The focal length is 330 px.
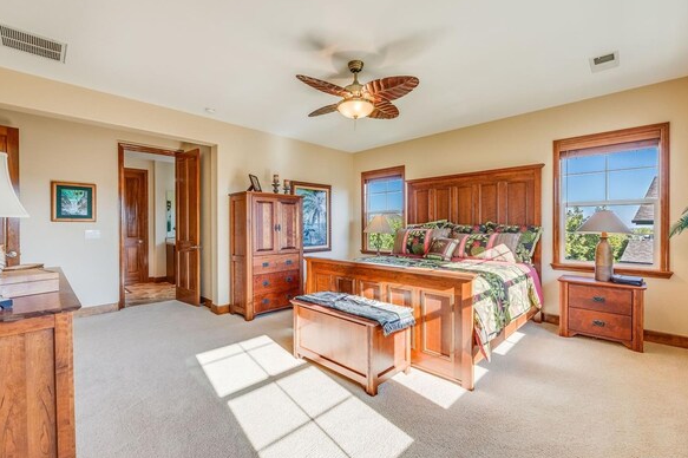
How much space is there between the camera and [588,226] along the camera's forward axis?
3.33 metres

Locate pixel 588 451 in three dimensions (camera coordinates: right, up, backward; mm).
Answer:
(1330, -1212, -1839)

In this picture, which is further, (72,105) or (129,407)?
(72,105)

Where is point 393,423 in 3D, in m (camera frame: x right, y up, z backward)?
(0.30, -1.20, -2.06)

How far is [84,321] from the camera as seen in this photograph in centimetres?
410

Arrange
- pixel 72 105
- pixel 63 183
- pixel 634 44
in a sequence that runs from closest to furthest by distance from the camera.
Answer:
pixel 634 44
pixel 72 105
pixel 63 183

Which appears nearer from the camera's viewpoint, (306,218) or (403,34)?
(403,34)

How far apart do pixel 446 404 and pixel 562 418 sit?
70cm

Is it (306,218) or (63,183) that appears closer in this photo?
(63,183)

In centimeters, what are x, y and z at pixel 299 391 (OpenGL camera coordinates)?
(-33, -120, -243)

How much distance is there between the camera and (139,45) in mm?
2605

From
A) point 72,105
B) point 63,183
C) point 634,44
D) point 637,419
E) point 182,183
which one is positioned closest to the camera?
point 637,419

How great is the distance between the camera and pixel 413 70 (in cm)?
309

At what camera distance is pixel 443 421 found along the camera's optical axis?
208 centimetres

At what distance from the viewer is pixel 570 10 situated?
2245mm

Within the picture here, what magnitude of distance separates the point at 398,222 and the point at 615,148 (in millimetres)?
3104

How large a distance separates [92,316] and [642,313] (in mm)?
6286

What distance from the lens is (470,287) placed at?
243cm

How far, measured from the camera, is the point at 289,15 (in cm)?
226

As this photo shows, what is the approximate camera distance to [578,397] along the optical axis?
2376 mm

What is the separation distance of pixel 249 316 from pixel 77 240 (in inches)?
100

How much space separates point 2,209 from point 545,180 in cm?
490

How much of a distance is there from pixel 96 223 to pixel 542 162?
19.8ft
